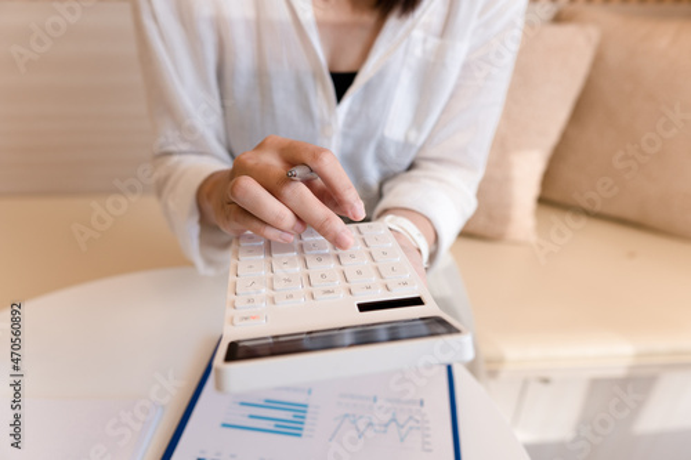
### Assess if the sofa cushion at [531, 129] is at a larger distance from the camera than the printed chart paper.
Yes

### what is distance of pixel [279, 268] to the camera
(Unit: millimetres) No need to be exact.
480 millimeters, roughly.

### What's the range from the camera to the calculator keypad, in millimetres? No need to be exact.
Looks like 476 millimeters.

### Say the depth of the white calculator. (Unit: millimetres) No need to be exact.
About 436 millimeters from the camera.

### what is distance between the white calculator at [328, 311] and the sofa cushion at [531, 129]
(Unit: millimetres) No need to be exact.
~613 millimeters

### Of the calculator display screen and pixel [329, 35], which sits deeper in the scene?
Pixel [329, 35] is the more distant one.

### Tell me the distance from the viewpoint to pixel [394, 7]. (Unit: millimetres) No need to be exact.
Close to 680 millimeters.

